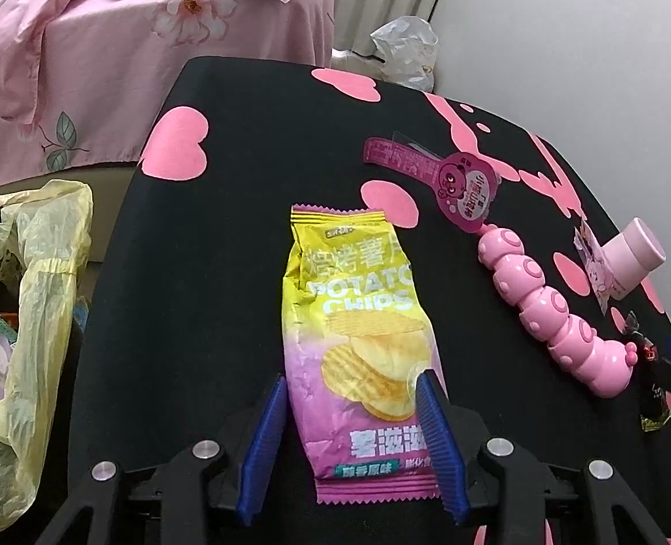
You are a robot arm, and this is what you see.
Prompt: Please tell me the depth of the spot at (518, 256) as seen from the camera. Roughly is fine.
Response: Approx. 19 cm

Prompt: Not the pixel distance, the real one: how far is the spot at (514, 201) from the spot at (393, 3)? Roughly is fine.
Response: Approx. 206 cm

Prompt: Which of the spot at (514, 201) and the spot at (369, 289) is at the front, depth-wise?
Response: The spot at (369, 289)

Prompt: Could you estimate how far the spot at (393, 3) is from the camera? Roughly is fine.
Response: Approx. 163 cm

Prompt: How far off is the spot at (518, 256) from the spot at (369, 289)? Roughly is fine.
Response: Approx. 10 cm

